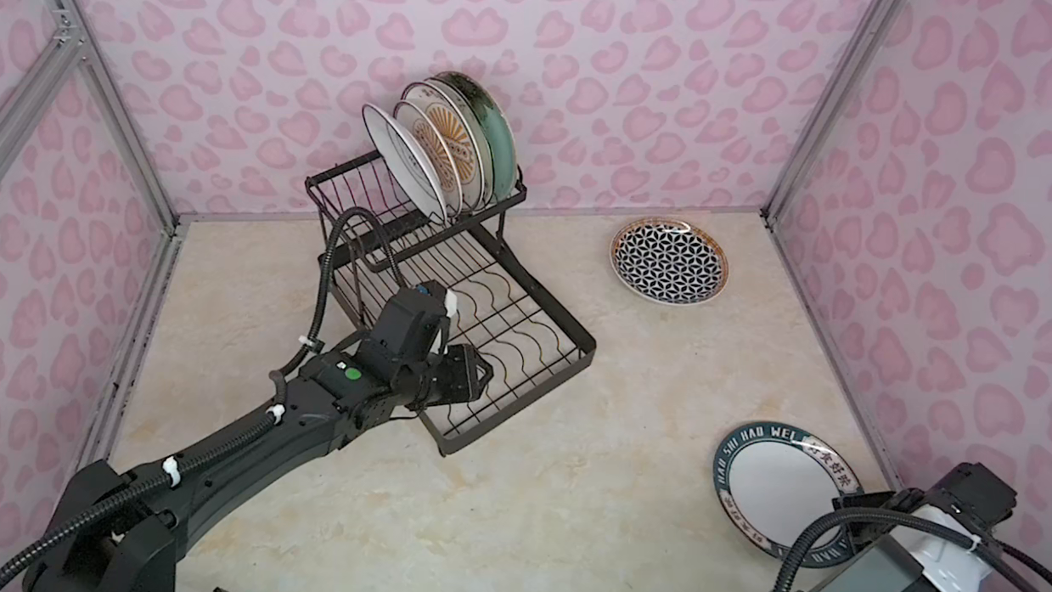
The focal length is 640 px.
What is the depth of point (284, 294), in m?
1.11
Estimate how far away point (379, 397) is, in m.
0.61
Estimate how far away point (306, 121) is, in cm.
110.3
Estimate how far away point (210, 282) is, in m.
1.14
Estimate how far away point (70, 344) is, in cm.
97.3
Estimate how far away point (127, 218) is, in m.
1.14
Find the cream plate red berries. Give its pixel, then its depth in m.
(456, 84), 0.861 m
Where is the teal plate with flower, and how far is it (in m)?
(497, 129), 0.859 m
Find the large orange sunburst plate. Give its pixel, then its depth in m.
(442, 117), 0.844 m
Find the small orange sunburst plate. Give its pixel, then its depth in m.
(416, 125), 0.832 m
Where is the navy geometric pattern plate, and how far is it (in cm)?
(676, 263), 114.6 cm
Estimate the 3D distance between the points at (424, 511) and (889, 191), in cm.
84.6
